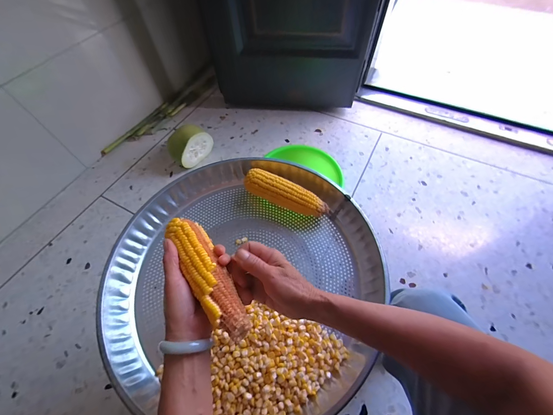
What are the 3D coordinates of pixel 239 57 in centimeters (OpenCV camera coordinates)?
(-17.0, -68.4, 110.7)

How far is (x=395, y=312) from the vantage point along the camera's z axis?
297mm

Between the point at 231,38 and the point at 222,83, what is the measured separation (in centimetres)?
23.4

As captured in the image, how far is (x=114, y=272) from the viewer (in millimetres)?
451

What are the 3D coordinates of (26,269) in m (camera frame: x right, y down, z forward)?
(-0.900, 0.225, 0.876)

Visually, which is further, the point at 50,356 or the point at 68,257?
the point at 68,257

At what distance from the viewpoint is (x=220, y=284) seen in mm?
301

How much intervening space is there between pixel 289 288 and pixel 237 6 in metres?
1.085

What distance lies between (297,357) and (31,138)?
1255 mm

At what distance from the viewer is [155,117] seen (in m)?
1.259

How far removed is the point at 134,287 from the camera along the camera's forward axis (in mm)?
473

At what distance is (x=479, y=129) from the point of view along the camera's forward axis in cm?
121.5

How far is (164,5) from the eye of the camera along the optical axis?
42.85 inches

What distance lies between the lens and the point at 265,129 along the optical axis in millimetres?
1220

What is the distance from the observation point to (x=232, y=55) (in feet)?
3.613

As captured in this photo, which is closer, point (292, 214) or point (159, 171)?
point (292, 214)

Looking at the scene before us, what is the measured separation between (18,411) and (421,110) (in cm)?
190.9

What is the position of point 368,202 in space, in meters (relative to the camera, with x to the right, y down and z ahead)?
(0.370, -0.019, 0.975)

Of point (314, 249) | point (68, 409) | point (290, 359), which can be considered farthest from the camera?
point (68, 409)

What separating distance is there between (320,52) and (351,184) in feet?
1.985

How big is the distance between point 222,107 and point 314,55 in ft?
1.805

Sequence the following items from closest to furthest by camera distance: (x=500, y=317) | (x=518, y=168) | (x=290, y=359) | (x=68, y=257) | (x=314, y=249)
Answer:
1. (x=290, y=359)
2. (x=314, y=249)
3. (x=500, y=317)
4. (x=68, y=257)
5. (x=518, y=168)

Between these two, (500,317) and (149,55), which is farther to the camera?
(149,55)
